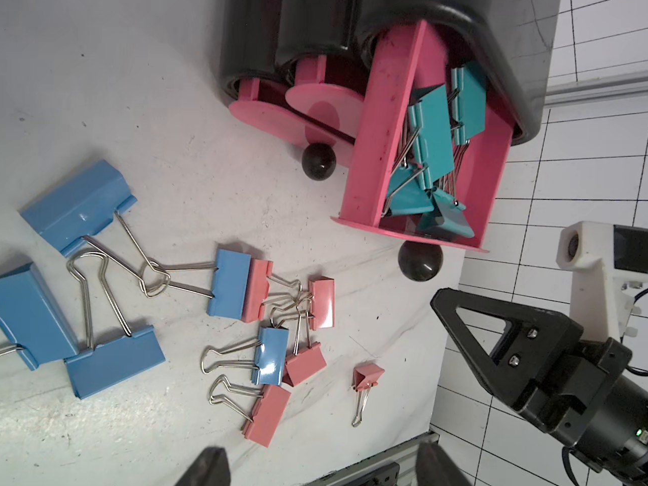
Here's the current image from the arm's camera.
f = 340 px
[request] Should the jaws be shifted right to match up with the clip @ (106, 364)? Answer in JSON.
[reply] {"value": false}
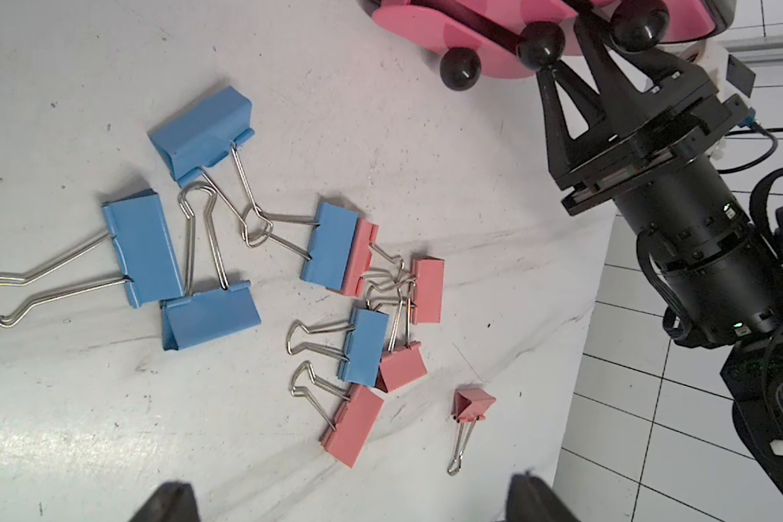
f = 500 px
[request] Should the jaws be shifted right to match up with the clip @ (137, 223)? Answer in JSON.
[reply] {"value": false}
